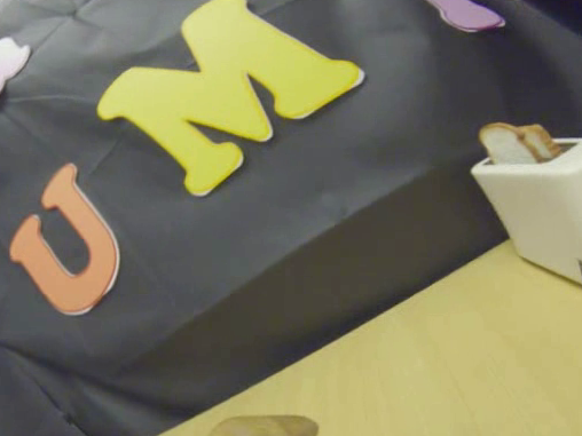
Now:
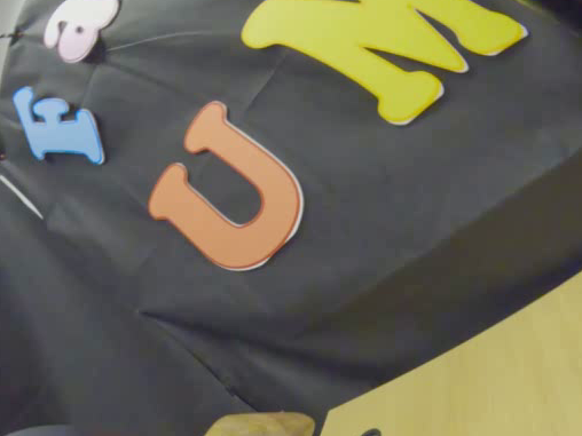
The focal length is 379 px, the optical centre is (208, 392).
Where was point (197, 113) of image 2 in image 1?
[55, 173]
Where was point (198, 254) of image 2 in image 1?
[42, 296]
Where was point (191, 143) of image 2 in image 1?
[46, 199]
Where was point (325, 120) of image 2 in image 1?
[145, 190]
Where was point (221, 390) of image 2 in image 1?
[59, 418]
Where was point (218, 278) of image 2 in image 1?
[56, 319]
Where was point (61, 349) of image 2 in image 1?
out of view
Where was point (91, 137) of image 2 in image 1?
out of view
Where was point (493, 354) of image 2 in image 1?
[266, 397]
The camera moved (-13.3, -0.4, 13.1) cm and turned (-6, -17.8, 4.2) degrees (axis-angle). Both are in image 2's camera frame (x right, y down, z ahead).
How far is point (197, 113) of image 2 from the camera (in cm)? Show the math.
Match in image 1: (55, 173)
Lens distortion: too large to triangulate
Depth by eye ≈ 46.3 cm
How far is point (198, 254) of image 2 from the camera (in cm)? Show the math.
Match in image 1: (42, 296)
Lens distortion: too large to triangulate
Depth by eye ≈ 73.7 cm
